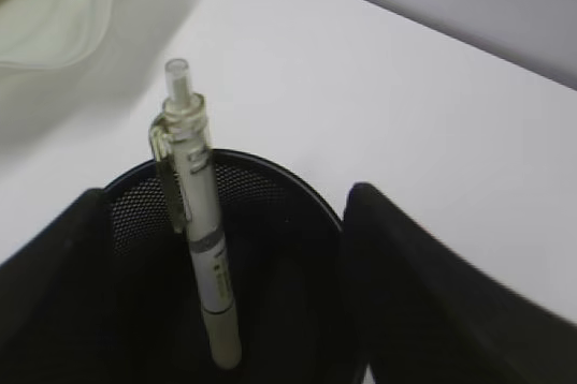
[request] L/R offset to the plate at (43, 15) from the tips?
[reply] left by 0.097 m
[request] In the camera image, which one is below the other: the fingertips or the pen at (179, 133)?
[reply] the fingertips
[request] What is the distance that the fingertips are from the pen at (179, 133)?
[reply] 0.024 m
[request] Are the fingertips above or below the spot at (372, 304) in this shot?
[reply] above
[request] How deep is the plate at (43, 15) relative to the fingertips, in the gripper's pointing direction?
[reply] 0.187 m
